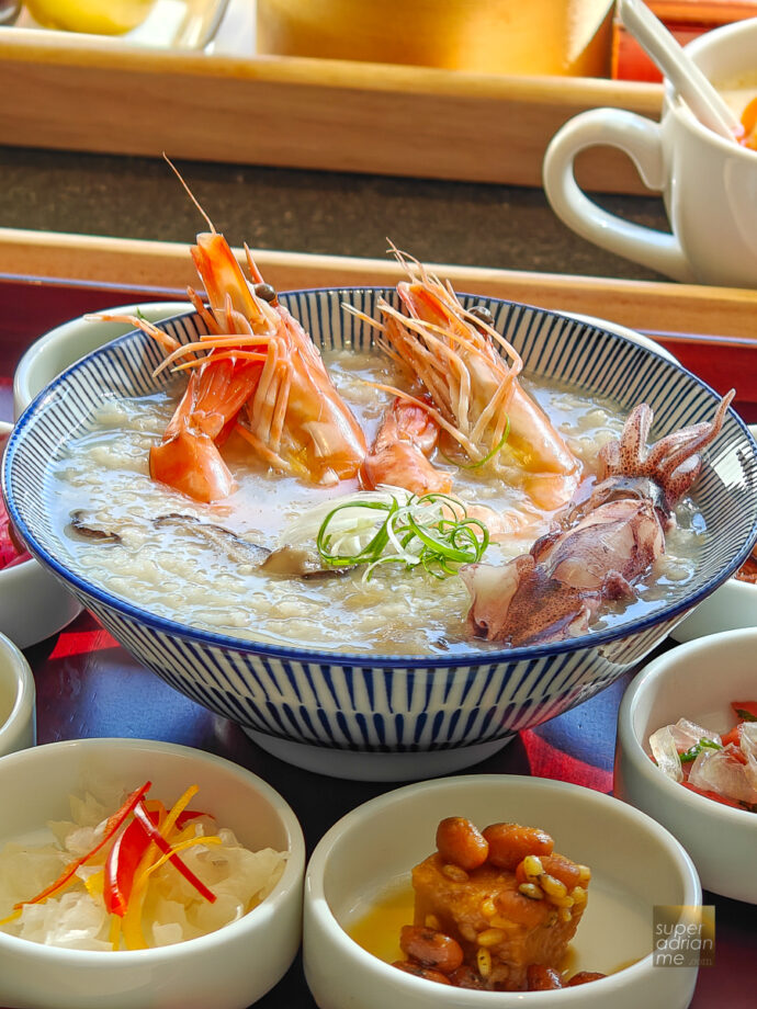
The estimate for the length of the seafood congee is 6.9 inches.
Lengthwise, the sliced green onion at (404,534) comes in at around 1.7 inches.
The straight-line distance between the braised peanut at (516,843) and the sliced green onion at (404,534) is 3.8 inches.
